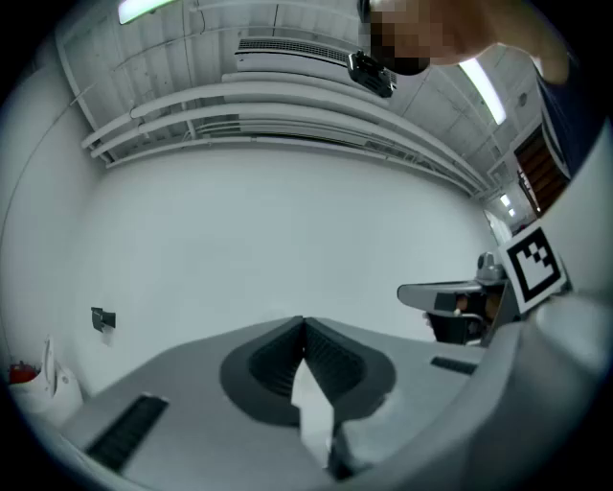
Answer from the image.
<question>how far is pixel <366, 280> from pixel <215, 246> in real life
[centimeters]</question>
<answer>approx 90.2 centimeters</answer>
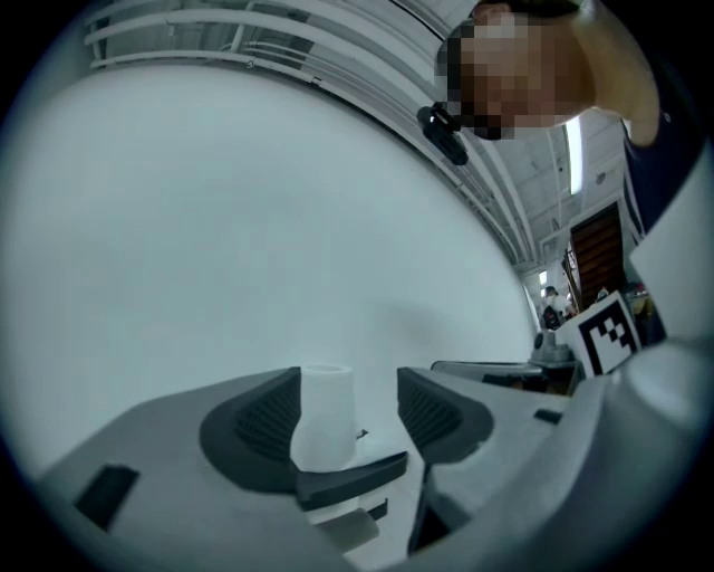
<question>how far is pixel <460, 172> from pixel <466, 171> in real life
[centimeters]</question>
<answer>approx 6.5 centimeters</answer>
